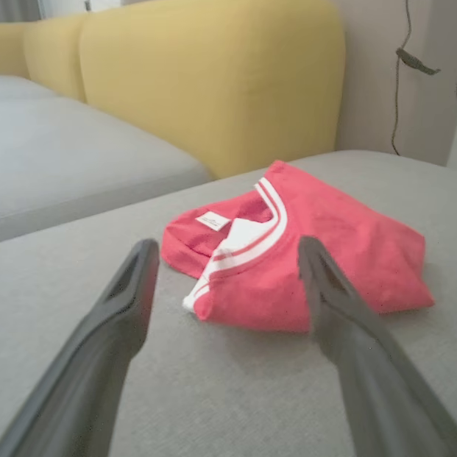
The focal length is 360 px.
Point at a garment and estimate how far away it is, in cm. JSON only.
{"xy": [288, 215], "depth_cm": 31.2}
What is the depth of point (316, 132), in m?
0.846
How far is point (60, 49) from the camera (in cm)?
163.9
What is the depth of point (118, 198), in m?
0.666
